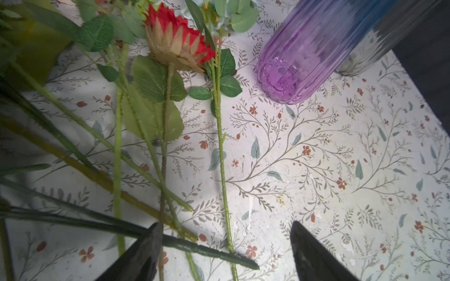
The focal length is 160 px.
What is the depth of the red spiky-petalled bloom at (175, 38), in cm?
19.3
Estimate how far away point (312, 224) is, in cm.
22.3
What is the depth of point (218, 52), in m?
0.235
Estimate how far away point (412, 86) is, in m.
0.397
